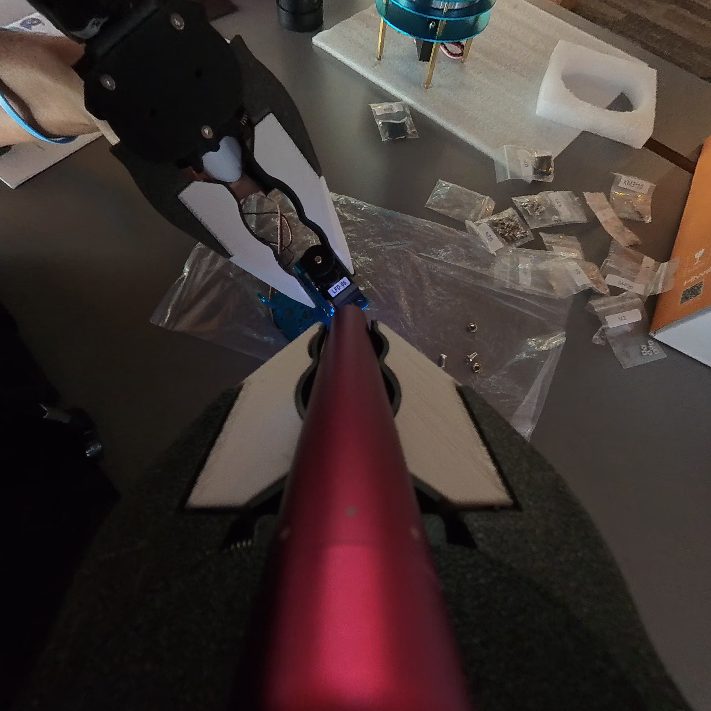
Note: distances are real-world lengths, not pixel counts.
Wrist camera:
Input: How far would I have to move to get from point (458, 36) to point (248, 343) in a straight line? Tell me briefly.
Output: Best guess: 36.6 cm.
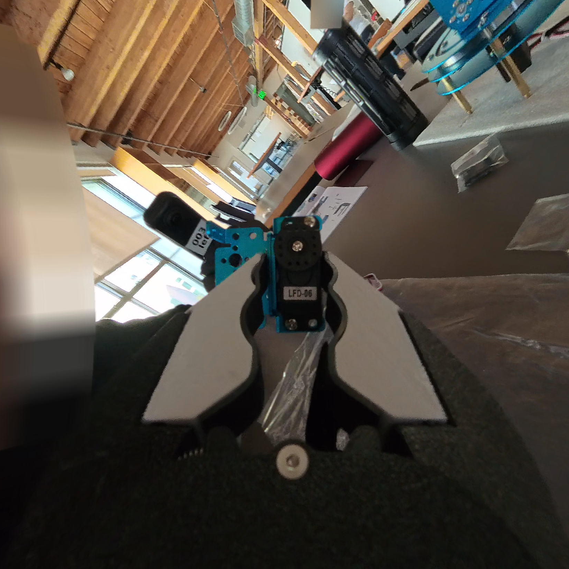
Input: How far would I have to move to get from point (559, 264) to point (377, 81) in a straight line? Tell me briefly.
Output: Best guess: 34.9 cm.
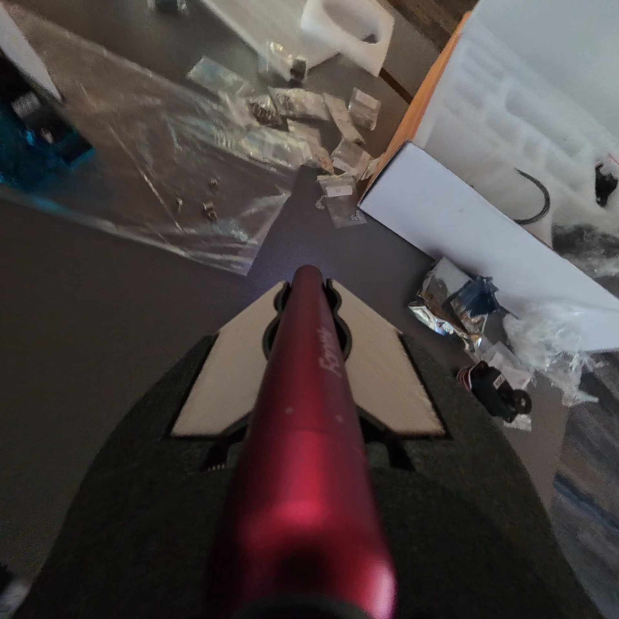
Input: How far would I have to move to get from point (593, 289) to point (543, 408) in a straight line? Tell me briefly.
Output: Best guess: 13.6 cm.
